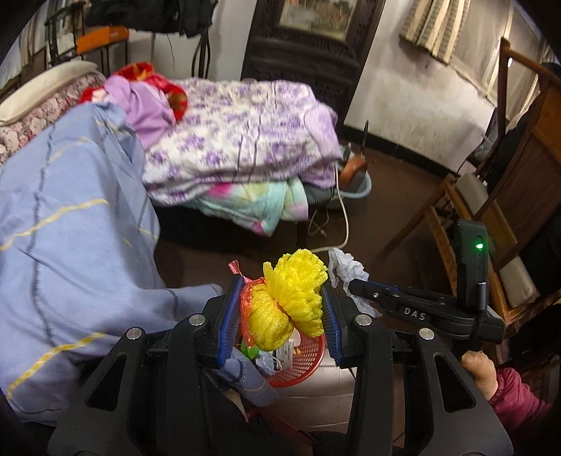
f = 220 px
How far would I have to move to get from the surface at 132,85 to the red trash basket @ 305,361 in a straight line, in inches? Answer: approx. 36.5 inches
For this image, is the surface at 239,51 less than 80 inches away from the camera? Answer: yes
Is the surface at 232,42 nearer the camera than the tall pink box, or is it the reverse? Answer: no tall pink box visible
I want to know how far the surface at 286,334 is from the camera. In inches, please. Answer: approx. 4.2 inches
